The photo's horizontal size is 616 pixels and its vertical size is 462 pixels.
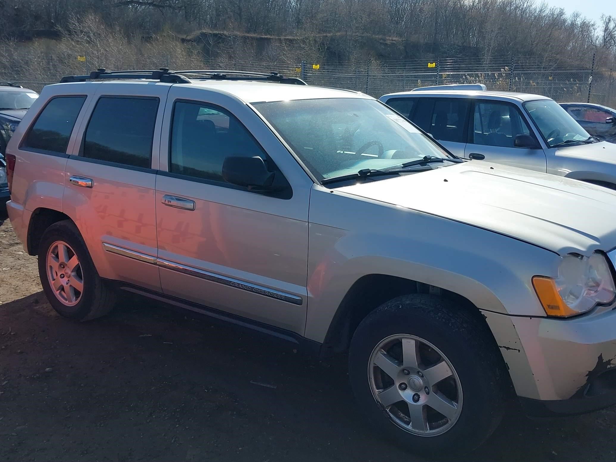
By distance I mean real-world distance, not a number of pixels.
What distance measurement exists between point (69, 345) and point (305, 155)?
244 centimetres

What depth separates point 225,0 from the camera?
5279cm

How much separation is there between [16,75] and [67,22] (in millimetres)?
15373

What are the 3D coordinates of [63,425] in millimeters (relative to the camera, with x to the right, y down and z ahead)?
(-1405, 1116, 3430)

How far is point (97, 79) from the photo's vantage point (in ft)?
17.0

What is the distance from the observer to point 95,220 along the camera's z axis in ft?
14.6

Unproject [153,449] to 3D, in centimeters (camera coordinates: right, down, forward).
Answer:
(-83, 117, 318)

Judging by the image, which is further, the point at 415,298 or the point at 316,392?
the point at 316,392

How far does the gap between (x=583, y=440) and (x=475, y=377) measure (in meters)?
0.99

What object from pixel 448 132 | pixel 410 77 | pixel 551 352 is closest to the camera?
pixel 551 352

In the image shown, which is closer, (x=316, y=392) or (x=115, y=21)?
(x=316, y=392)

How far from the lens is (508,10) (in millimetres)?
50046

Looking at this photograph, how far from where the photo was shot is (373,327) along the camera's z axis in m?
3.05

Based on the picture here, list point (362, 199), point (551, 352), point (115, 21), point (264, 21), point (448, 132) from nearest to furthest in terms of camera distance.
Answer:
point (551, 352), point (362, 199), point (448, 132), point (115, 21), point (264, 21)

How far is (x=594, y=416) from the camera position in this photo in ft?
11.2

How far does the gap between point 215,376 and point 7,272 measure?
140 inches

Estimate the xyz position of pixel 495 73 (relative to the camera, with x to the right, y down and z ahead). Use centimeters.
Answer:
(802, -677, 2452)

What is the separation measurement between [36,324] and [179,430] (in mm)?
2211

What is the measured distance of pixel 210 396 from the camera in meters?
3.71

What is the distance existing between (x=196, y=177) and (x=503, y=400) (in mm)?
2294

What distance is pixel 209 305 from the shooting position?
12.9ft

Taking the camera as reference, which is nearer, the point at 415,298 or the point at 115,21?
the point at 415,298

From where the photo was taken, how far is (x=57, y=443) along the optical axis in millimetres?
3250
